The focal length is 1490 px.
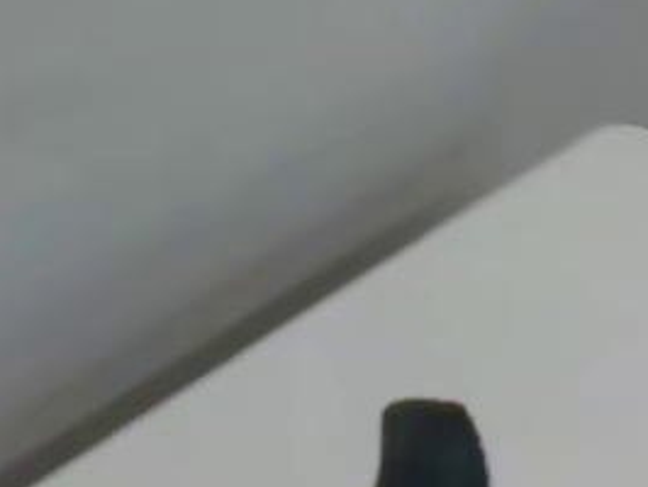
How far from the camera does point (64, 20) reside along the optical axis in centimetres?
57.7

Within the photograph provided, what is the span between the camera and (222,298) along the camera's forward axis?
2.657 feet

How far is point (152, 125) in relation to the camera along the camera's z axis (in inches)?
26.16

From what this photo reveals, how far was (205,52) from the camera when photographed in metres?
0.66

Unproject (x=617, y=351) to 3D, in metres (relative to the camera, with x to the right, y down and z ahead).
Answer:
(0.144, 0.053, 0.743)

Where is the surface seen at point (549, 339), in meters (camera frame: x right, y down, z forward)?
(0.111, 0.047, 0.742)

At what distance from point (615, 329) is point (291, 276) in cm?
19.8

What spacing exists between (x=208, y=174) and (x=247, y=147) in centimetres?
2.6

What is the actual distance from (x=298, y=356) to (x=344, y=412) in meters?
0.04

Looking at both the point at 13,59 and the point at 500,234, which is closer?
the point at 13,59

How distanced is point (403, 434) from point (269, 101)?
0.61m

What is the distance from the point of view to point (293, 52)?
2.357 feet

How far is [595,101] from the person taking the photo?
106.4cm

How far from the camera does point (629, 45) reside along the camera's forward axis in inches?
41.34

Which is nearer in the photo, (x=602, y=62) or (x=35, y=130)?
(x=35, y=130)

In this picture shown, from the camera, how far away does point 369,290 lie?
0.75 meters

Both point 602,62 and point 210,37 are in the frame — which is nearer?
point 210,37

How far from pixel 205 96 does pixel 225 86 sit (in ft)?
0.04

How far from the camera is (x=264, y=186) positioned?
2.536 feet

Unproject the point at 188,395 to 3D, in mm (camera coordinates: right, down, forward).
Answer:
(-62, 69, 680)

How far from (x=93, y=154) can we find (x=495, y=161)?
410 mm
